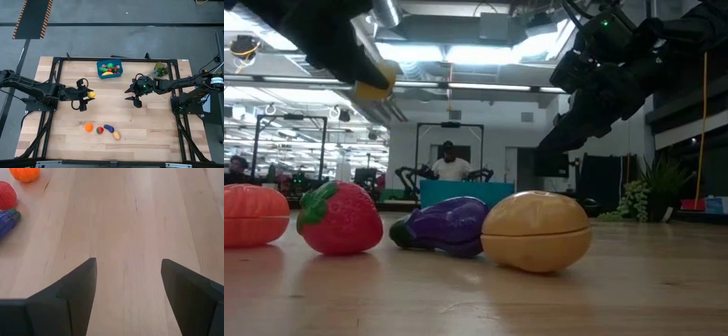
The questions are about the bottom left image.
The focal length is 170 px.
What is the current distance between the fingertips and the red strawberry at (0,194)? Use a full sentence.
The red strawberry at (0,194) is located 260 mm from the end effector's fingertips.
